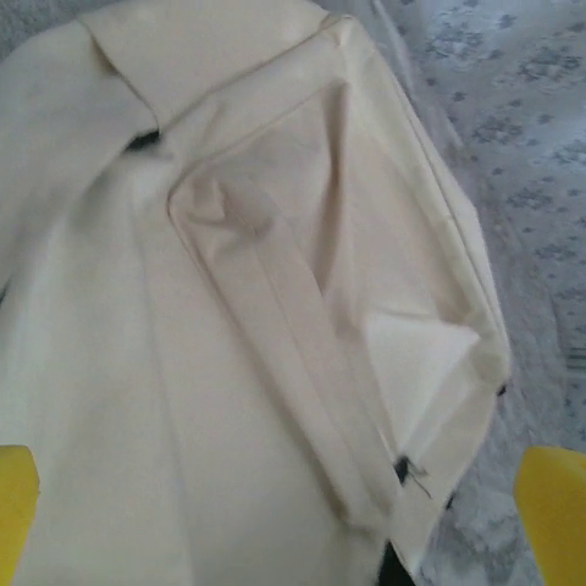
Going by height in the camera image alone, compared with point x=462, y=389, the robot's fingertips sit lower.
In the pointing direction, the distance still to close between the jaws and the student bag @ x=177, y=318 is 5.0 inches.
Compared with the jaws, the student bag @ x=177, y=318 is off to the left.
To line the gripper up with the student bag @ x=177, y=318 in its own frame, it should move 1.8 inches to the left and 1.3 inches down.
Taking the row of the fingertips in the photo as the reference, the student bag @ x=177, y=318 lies above it.
